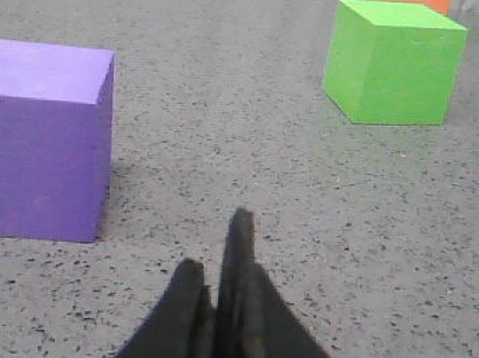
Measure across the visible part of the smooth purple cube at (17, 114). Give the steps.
Physical size ≈ 8.3 cm
Opposite edges: (8, 237), (23, 41)
Size in the image = √((23 - 8)² + (237 - 41)²) = 197 px
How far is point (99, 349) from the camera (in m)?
0.21
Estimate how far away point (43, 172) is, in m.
0.24
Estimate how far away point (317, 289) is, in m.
0.25
